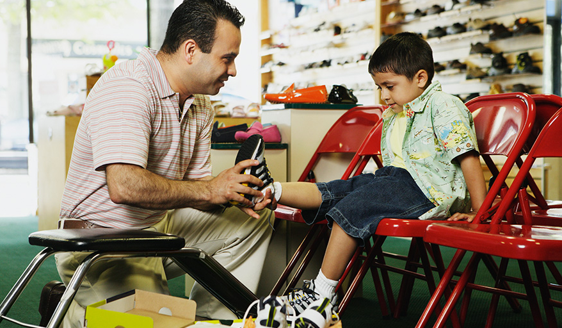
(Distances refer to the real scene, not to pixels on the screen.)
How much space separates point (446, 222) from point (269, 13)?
287 inches

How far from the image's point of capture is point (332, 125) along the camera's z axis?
268 cm

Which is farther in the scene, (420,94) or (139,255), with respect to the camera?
(420,94)

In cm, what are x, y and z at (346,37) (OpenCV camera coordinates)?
(78, -150, 639)

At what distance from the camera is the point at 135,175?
1.58 metres

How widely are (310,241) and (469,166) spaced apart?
88 centimetres

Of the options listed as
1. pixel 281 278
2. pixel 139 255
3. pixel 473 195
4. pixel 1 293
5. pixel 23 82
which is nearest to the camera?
pixel 139 255

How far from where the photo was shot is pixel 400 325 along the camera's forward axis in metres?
2.20

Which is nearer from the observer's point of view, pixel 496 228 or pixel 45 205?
pixel 496 228

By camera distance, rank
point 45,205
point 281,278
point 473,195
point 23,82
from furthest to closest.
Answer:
point 23,82
point 45,205
point 281,278
point 473,195

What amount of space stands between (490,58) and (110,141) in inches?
162

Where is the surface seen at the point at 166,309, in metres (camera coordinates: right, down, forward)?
(-0.33, 0.42, 1.55)

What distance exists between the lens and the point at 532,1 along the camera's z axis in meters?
4.47

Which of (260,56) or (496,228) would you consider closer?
(496,228)

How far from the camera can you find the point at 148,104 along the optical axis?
172 centimetres

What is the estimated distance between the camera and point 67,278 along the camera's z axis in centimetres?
176

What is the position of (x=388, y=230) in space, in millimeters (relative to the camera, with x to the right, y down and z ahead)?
(327, 203, 1635)

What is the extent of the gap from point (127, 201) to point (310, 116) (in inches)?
50.9

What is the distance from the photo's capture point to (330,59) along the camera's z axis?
22.9 ft

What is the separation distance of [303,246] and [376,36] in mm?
4070

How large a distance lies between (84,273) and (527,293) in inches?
55.6

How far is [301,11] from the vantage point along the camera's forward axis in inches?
295

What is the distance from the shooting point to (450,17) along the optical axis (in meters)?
5.15
